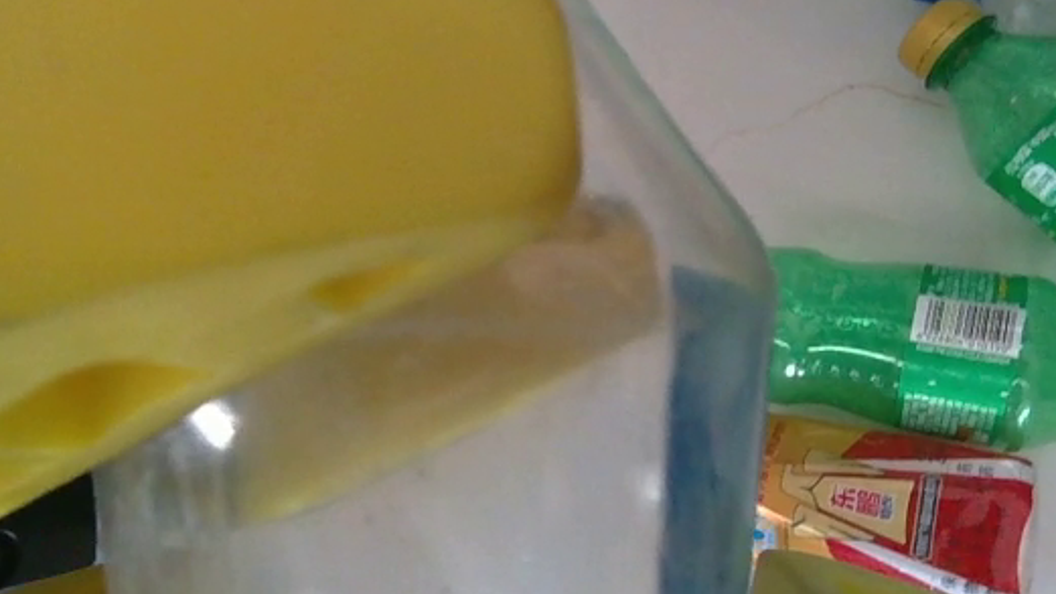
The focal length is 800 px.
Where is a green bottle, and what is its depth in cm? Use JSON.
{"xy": [961, 353], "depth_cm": 25.8}
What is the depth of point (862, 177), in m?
0.340
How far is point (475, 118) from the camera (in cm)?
4.1
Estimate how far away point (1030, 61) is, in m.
0.273
